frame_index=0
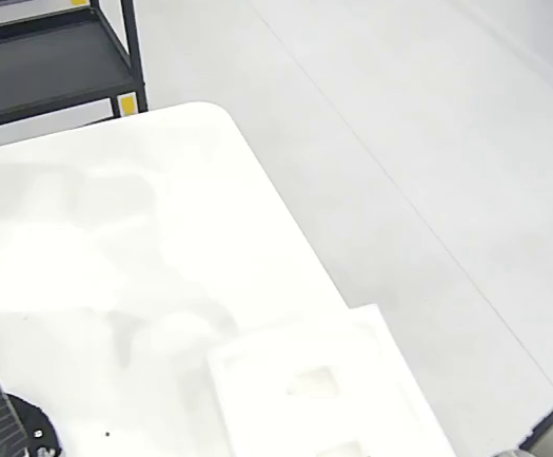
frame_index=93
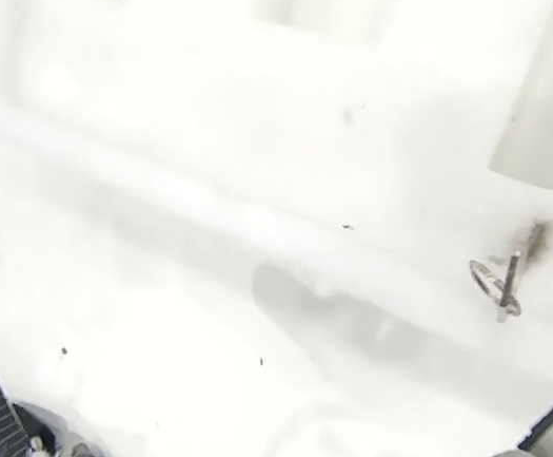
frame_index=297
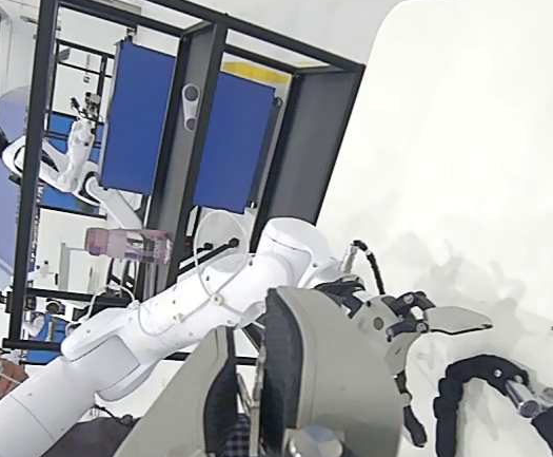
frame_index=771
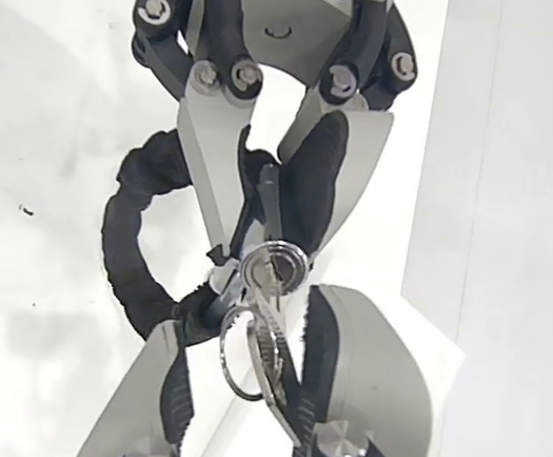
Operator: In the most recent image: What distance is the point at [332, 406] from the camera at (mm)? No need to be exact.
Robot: 89 millimetres.
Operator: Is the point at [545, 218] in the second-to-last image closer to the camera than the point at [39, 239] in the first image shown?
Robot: Yep.
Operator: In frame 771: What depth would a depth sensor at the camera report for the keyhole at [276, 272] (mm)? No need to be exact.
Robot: 145 millimetres.
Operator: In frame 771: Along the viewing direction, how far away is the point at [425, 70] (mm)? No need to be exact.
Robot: 633 millimetres.
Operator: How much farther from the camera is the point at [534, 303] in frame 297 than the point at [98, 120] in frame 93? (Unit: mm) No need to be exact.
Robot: 213 millimetres.
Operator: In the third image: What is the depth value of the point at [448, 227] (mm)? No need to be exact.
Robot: 622 millimetres.
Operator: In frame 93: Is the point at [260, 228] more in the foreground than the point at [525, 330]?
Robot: Nope.
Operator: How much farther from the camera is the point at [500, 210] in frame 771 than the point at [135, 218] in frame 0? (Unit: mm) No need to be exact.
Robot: 837 millimetres.
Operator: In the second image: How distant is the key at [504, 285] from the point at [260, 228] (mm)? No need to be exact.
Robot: 117 millimetres.
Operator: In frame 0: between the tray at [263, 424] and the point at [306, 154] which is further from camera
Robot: The point at [306, 154].
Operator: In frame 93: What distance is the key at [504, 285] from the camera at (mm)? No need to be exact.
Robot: 154 millimetres.
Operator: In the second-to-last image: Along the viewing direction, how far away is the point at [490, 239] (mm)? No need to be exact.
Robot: 560 millimetres.
